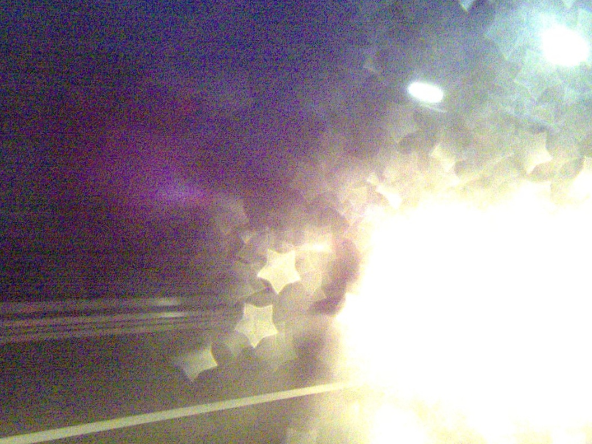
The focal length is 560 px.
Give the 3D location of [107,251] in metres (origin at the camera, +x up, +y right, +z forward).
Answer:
(-0.69, -4.35, 13.97)

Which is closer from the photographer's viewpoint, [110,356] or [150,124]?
[110,356]

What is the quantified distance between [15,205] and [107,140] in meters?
2.12

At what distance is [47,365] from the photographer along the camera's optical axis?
810 centimetres

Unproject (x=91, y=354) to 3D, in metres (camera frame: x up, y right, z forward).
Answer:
(-1.85, -2.90, 8.48)

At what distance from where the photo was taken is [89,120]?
1254 cm

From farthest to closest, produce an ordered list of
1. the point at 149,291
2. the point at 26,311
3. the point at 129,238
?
the point at 129,238
the point at 149,291
the point at 26,311

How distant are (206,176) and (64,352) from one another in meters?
6.92

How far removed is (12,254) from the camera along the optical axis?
39.0 ft

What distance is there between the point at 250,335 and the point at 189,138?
19.1ft

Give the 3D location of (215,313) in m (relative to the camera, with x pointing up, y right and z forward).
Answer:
(-1.47, -1.30, 9.47)

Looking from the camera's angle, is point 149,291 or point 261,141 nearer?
point 149,291

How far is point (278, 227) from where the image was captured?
14621 millimetres

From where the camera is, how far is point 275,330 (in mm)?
10259

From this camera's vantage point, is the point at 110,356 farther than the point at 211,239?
No

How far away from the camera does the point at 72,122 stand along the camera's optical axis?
512 inches

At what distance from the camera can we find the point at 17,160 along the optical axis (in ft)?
39.6

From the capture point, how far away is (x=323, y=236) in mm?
17034

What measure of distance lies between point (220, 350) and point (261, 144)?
5803 mm

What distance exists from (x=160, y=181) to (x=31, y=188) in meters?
2.58

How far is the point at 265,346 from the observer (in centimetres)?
947

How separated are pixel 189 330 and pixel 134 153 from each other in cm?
444

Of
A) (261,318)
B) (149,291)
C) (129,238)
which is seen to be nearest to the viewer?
(149,291)
